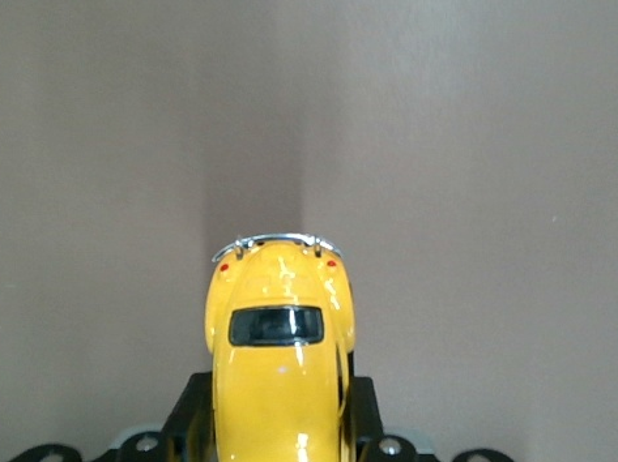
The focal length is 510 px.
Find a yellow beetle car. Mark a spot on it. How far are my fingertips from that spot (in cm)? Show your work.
Where the fingertips would meet: at (284, 405), depth ≈ 16.4 cm
Yellow beetle car: at (278, 316), depth ≈ 14.1 cm
Forward = object depth - fingertip depth = 14.1 - 16.4 = -2.3 cm
Right of the fingertips ≈ 0.0 cm
Down from the fingertips ≈ -3.3 cm
Distance = √(forward² + right² + down²) = √((-2.3)² + 0.0² + (-3.3)²) = 4.0 cm
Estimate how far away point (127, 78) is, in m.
0.24
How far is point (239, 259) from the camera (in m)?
0.16
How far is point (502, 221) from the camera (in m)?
0.25
